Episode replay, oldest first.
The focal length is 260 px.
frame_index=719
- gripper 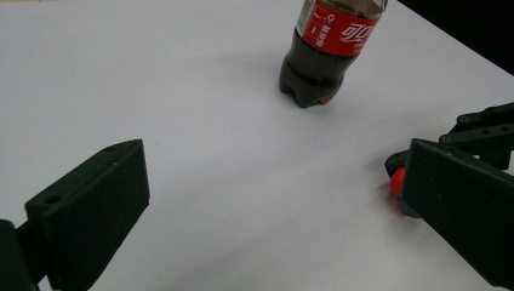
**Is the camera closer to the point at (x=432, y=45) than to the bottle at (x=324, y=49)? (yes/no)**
no

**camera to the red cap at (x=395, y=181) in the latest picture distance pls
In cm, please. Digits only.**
20.7

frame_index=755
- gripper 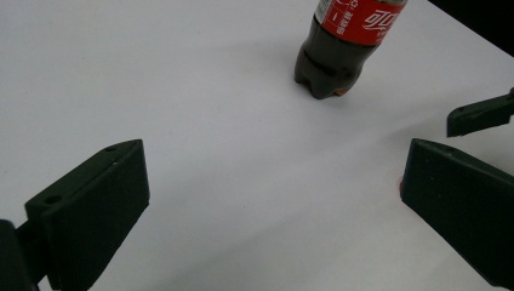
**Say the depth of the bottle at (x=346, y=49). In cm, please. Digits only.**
21.2

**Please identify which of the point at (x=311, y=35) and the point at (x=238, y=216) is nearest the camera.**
point at (x=238, y=216)

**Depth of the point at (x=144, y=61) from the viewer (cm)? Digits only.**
24.0

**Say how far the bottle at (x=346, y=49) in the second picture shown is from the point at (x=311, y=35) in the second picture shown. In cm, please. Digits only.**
3.6

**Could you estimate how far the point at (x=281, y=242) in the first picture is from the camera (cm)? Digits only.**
17.9

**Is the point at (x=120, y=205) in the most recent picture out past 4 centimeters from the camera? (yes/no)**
yes

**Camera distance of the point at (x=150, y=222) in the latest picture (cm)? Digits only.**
15.8

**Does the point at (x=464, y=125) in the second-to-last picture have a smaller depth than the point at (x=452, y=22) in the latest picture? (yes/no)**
yes

